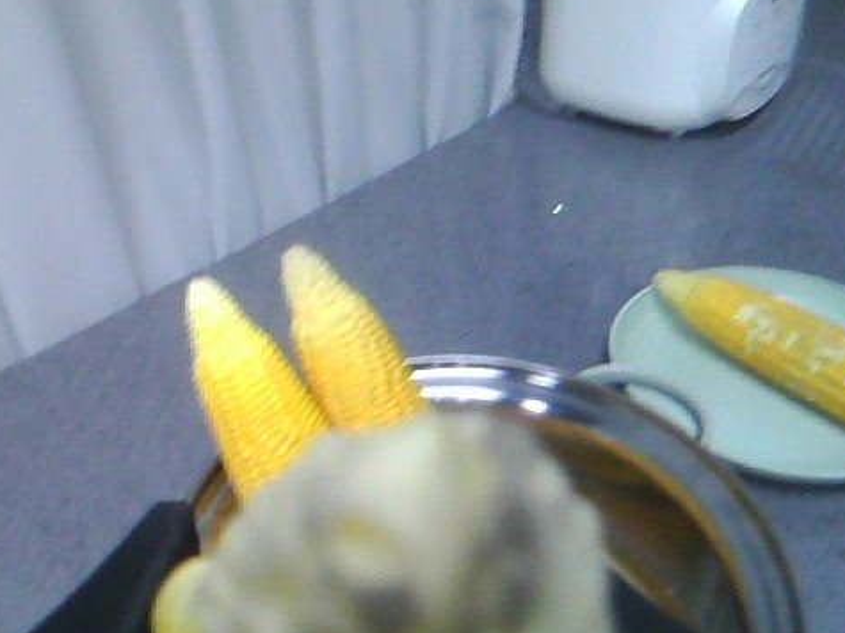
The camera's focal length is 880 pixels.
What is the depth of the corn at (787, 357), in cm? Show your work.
Actual size: about 4.8 cm
Edge pixels: (774, 383), (810, 313)
Size in pixels = sqrt((810 - 774)^2 + (383 - 313)^2) = 79 px
Depth = focal length * actual size / size in pixels = 880 * 4.8 / 79 = 53.5 cm
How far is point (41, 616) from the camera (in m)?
0.494
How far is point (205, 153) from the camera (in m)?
0.692
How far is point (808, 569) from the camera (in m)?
0.478
